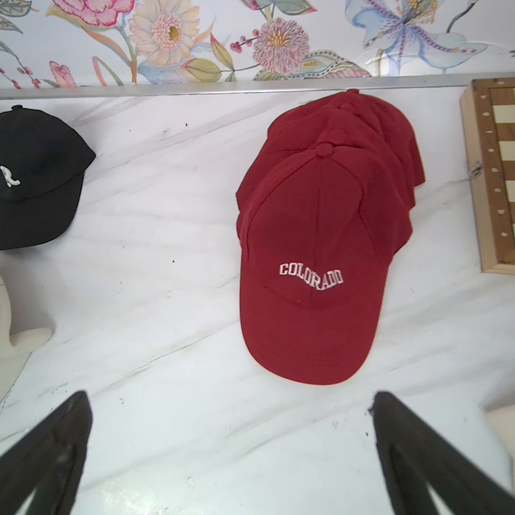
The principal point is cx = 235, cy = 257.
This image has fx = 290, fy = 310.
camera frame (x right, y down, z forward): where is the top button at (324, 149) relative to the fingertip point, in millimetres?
(85, -134, 168)
